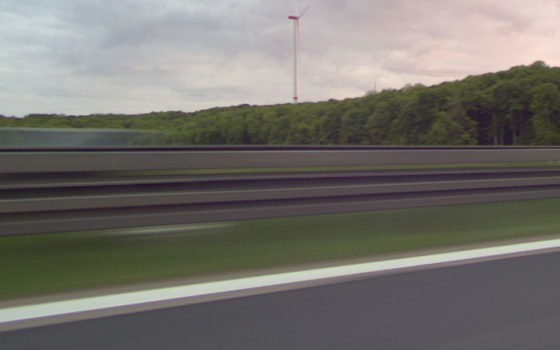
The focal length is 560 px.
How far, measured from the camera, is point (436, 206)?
23.8ft

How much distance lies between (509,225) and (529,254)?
4.75 feet

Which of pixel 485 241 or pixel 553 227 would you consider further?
pixel 553 227

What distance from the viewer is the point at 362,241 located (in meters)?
6.83

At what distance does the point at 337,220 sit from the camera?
7.53m

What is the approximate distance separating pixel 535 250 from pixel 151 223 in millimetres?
4473

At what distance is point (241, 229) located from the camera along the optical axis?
664cm

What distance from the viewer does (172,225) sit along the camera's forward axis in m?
5.99

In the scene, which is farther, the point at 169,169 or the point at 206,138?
the point at 206,138

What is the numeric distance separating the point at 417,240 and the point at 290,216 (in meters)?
1.64

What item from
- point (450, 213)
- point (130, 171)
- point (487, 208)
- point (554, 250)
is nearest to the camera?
point (130, 171)

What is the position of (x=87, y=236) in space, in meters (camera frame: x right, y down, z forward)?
(-1.95, 0.60, 6.26)

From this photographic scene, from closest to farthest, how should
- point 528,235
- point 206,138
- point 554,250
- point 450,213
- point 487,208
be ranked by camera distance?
point 554,250 → point 528,235 → point 450,213 → point 487,208 → point 206,138

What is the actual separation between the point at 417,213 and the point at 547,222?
203 cm

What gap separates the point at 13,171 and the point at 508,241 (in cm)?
563

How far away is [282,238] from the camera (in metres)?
6.83

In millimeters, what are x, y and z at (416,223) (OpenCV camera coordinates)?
(1867, 637, 7511)

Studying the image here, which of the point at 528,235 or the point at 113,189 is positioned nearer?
the point at 528,235

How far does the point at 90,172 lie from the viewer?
5928 millimetres

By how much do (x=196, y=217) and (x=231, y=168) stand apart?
711mm

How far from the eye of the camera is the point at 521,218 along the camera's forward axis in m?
8.15

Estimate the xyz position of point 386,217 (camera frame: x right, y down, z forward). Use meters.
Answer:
(1.51, 0.58, 7.82)

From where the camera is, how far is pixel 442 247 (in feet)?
22.1
